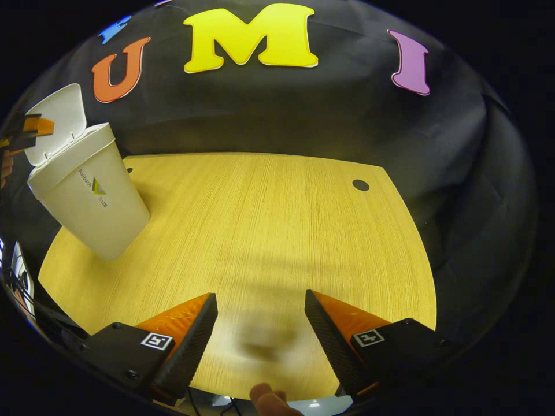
> Give me the range from the camera to the wooden table at (260,231).
The depth of the wooden table at (260,231) is 37.8cm.
> distance from camera to point (311,108)?
Point (311,108) has a depth from the camera of 45.2cm.
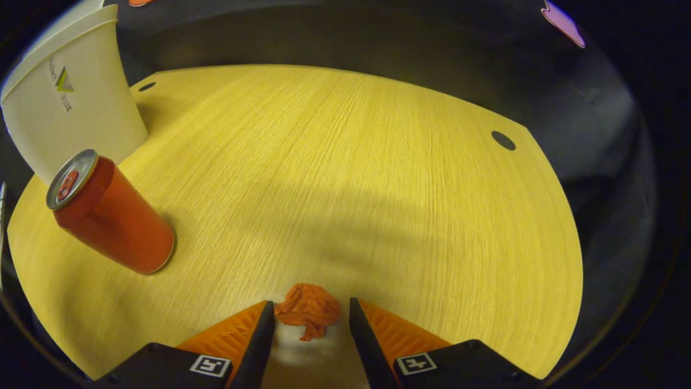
> Give me the range from the camera to point (404,90).
The depth of point (404,90) is 39.1cm.
> distance from camera to point (256,268)?
Point (256,268) has a depth from the camera of 15.4cm.
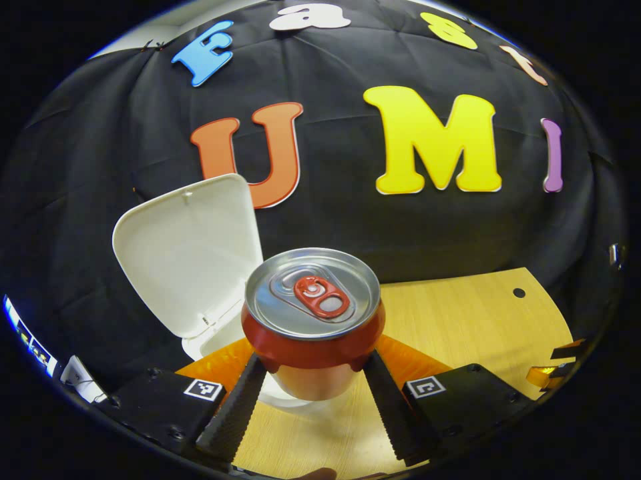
> Give me the range from the camera to the pop can at (313,320).
The depth of the pop can at (313,320) is 7.5cm.
> distance from camera to the raised lid at (189,251)?
The raised lid at (189,251) has a depth from the camera of 20.2cm.
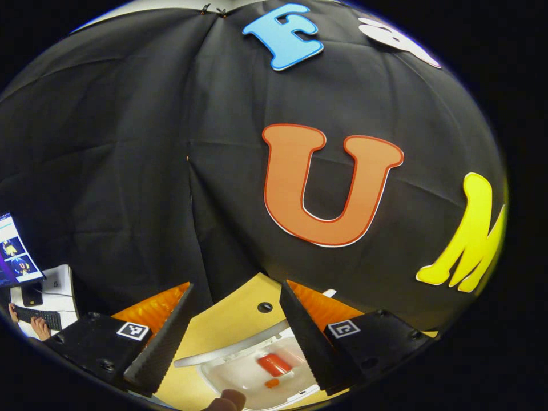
> Give me the range from the camera to point (185,342).
The depth of point (185,342) is 34.6cm.
> distance from camera to point (288,301)?
Point (288,301) has a depth from the camera of 12.3cm.
